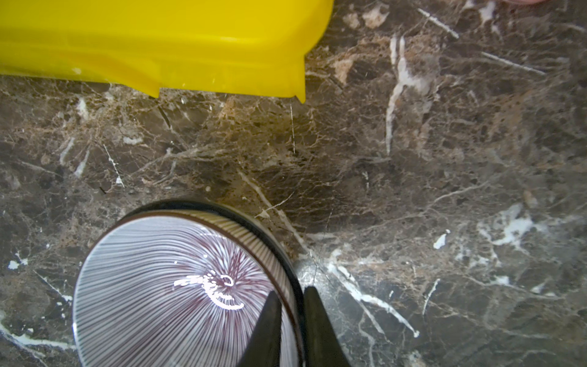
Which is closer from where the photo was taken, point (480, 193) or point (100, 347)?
point (100, 347)

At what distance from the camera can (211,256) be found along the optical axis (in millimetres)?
133

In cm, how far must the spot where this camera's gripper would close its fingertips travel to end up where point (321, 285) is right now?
6.8

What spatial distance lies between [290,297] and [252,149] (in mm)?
98

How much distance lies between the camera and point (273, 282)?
0.08 metres

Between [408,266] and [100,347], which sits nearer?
[100,347]

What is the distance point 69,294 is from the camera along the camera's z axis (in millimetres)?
178

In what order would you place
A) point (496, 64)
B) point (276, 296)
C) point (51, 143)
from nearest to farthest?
point (276, 296) → point (496, 64) → point (51, 143)

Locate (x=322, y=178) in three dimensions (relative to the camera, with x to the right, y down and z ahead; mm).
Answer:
(20, -2, 147)

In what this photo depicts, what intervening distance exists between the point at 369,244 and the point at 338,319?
0.06 metres

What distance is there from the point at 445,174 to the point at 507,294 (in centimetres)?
9.0

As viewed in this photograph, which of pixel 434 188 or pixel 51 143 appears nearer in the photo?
pixel 434 188

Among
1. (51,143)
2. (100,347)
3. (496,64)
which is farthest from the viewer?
(51,143)

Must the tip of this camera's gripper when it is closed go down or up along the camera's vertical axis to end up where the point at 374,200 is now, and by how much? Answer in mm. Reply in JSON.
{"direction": "up", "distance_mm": 38}

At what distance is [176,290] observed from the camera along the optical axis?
0.434 ft

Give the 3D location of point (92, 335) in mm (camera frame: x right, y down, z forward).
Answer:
(-102, 73, 104)

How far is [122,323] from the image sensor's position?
4.46 inches

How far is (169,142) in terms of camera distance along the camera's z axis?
0.15 metres

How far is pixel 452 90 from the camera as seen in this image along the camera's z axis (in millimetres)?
133

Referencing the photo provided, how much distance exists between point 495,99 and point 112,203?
0.28m

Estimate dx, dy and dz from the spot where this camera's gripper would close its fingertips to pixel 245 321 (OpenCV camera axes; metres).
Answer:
(-0.030, 0.032, 0.036)

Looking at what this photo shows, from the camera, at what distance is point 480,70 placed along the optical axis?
130mm

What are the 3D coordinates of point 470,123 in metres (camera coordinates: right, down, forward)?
(0.115, -0.035, 0.134)

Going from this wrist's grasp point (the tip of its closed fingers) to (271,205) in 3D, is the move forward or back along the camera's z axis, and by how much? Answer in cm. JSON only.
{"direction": "forward", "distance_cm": 5.8}

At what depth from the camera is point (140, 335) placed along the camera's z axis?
0.12 metres

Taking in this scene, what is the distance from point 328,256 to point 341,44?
137 millimetres

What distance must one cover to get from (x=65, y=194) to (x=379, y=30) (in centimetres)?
26.4
